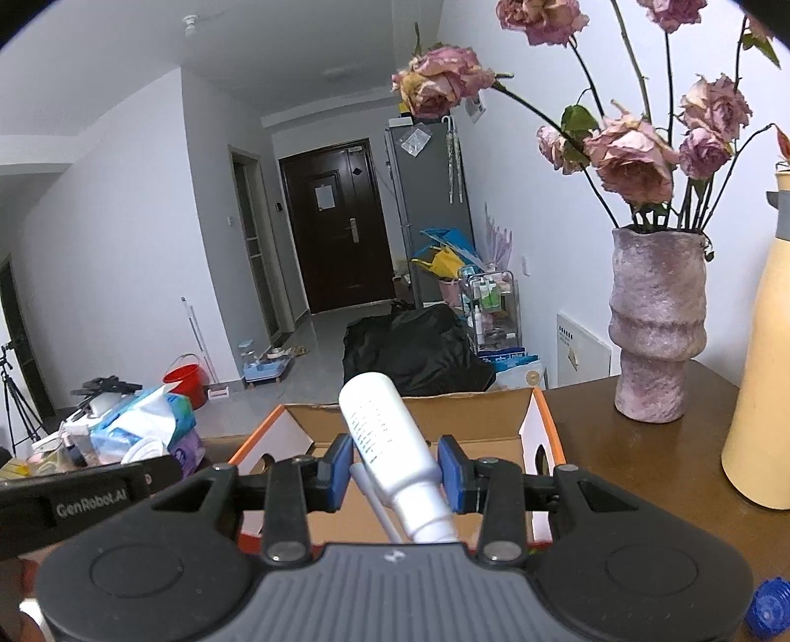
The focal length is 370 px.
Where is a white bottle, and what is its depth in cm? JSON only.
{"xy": [385, 435], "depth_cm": 13.3}
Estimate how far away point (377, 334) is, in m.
1.503
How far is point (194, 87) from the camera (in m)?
2.052
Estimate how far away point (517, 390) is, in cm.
41.4
